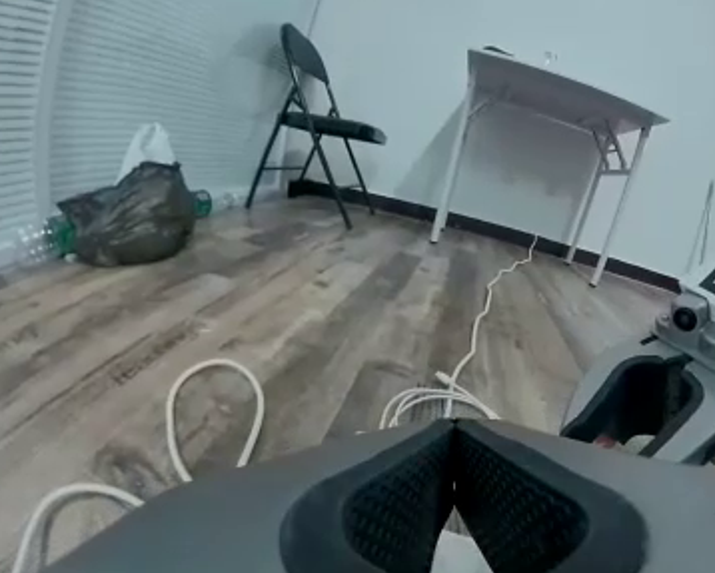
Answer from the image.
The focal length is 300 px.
### Can you see whether the spot at (x=438, y=178) or the white table is farther from the camera?
The spot at (x=438, y=178)

### Give a pixel on a folding chair, and its distance along the optical axis in metres.
(x=314, y=118), 1.132 m

### Is the spot at (x=526, y=342) located more distant from the camera compared to the spot at (x=368, y=90)? Reply YES or NO.
NO

